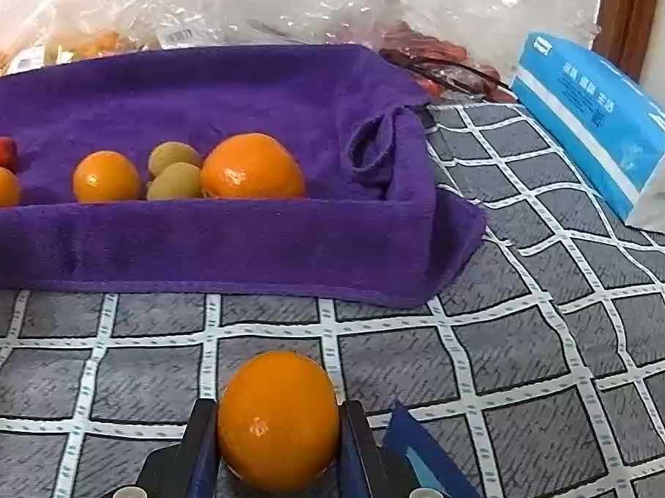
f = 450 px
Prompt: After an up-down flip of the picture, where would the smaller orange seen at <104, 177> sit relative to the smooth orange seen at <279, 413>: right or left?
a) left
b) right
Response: a)

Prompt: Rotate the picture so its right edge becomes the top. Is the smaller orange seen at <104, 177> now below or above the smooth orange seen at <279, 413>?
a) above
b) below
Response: b)

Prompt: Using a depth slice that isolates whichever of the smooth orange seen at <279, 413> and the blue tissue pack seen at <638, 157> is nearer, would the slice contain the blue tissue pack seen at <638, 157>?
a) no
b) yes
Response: a)

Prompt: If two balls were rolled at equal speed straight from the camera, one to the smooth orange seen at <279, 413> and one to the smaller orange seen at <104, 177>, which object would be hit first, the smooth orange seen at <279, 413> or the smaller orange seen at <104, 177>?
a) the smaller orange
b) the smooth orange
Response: b)

